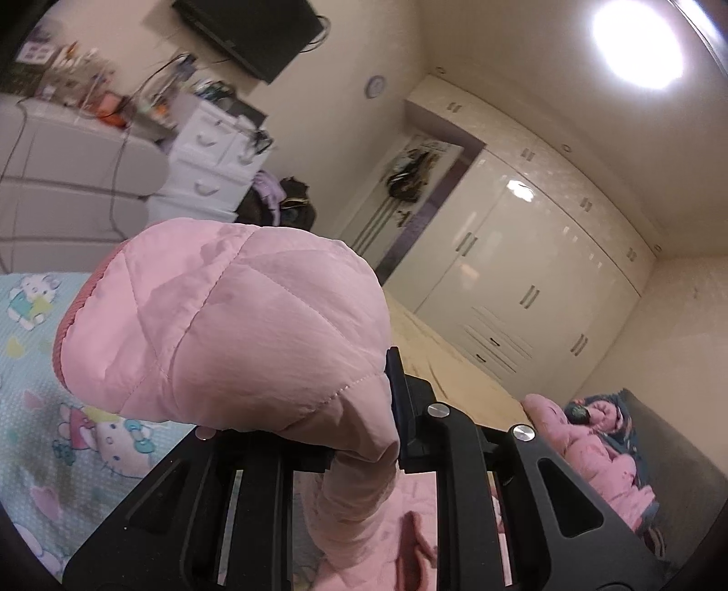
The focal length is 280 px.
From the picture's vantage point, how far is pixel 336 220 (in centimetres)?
329.4

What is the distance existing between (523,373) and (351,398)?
290.0cm

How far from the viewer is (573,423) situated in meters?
1.113

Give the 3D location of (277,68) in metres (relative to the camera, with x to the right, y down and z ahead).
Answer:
(-0.452, -1.162, 1.080)

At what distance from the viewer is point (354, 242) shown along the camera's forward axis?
319.7 cm

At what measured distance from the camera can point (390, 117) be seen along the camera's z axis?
255.8cm

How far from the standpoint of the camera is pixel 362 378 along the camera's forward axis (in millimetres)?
67

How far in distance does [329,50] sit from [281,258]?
1991 mm

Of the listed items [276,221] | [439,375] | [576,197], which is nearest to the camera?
[439,375]

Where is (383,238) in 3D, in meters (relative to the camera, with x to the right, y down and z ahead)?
(0.209, -0.541, 2.942)

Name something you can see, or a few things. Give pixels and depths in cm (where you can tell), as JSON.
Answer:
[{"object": "Hello Kitty sheet", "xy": [41, 409]}, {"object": "sleeve cuff", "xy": [228, 328], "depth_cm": 6.3}]

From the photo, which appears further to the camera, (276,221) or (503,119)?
(503,119)

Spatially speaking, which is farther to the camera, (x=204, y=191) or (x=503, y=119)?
(x=503, y=119)

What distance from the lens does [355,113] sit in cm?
208.4

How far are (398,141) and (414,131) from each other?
0.240 metres

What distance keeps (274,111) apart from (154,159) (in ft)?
3.258

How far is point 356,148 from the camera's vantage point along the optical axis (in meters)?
2.525

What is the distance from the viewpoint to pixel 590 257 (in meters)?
2.083
